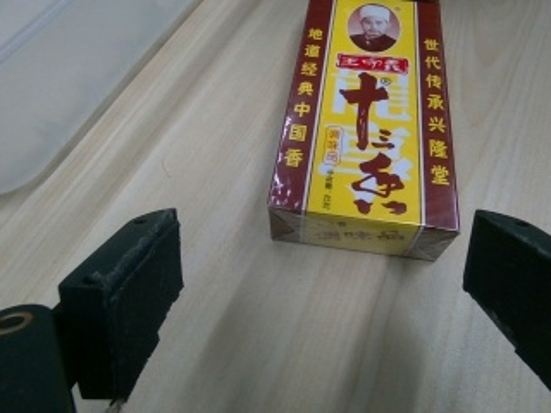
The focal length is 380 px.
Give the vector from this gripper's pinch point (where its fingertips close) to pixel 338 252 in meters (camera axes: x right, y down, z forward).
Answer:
(0.008, 0.009, 0.021)

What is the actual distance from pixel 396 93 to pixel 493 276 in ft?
0.255

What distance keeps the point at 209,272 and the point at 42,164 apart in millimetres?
78

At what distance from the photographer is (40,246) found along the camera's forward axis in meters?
0.139

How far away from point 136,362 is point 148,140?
10.9cm

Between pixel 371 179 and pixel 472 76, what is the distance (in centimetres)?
10.3

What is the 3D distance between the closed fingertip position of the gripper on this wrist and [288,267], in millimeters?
26

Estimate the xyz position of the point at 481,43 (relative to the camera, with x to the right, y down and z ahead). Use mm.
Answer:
(106, -84, 187)

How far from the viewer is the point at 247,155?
156 millimetres

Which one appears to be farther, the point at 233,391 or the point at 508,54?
the point at 508,54

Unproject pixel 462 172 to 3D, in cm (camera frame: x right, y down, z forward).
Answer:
(7.6, -1.4, 14.9)

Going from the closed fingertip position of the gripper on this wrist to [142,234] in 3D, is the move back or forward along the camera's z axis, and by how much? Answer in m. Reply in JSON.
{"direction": "back", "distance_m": 0.033}

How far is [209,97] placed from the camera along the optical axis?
0.567ft

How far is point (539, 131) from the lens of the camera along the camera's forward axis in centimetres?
15.8

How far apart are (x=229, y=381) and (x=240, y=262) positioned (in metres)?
0.039

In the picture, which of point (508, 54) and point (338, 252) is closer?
point (338, 252)

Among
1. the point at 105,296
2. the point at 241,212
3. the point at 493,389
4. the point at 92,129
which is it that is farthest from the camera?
the point at 92,129

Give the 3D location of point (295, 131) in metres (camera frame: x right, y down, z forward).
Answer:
(0.007, -0.026, 0.128)

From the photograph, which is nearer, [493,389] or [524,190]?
[493,389]

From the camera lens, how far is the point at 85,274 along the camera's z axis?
6.7cm

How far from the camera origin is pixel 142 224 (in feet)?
0.281

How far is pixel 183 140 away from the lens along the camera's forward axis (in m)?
0.161

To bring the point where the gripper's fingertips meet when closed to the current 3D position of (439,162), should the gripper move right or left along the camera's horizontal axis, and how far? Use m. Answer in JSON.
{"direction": "right", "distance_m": 0.039}

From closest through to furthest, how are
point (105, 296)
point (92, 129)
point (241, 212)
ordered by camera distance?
point (105, 296) → point (241, 212) → point (92, 129)

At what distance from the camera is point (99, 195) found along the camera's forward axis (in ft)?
0.488

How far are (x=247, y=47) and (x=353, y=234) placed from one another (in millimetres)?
119

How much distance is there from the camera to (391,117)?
13.0 cm
